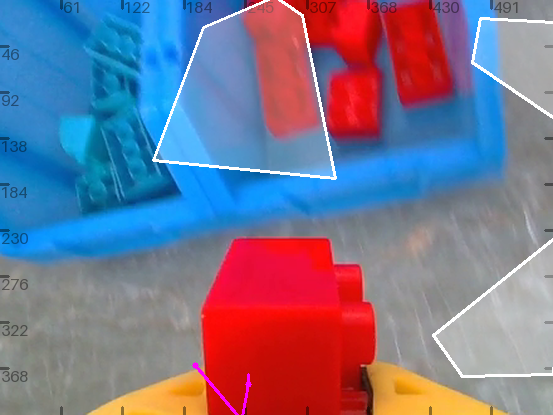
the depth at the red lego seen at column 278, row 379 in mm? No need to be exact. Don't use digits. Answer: Seventy millimetres.
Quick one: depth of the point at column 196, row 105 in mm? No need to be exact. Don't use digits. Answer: Two hundred forty-seven millimetres.
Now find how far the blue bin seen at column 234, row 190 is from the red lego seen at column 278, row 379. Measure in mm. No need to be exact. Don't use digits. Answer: Two hundred four millimetres.
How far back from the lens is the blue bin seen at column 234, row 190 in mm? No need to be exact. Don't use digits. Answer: Two hundred seventy millimetres.
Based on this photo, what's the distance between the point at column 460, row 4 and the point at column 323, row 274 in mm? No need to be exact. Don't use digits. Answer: One hundred seventy-five millimetres.
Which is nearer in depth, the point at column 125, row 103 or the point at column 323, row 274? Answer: The point at column 323, row 274.
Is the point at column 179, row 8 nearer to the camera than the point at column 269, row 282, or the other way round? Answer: The point at column 269, row 282.
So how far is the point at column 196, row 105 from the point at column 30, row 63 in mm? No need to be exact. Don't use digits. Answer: One hundred eighty millimetres.
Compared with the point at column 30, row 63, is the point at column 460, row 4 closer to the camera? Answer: Yep.
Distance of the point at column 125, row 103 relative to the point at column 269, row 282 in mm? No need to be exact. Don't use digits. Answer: Three hundred twenty-six millimetres.
